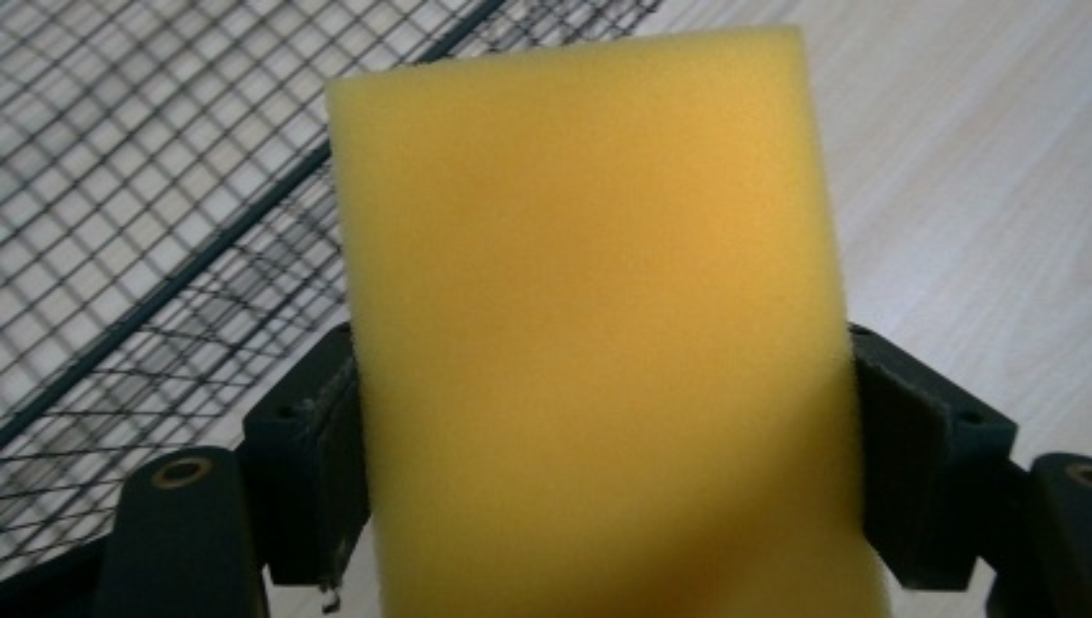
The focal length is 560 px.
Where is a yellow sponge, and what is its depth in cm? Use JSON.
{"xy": [593, 320], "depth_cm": 7.3}
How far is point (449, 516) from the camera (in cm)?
7.4
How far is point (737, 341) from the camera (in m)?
0.074
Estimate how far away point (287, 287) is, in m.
0.197
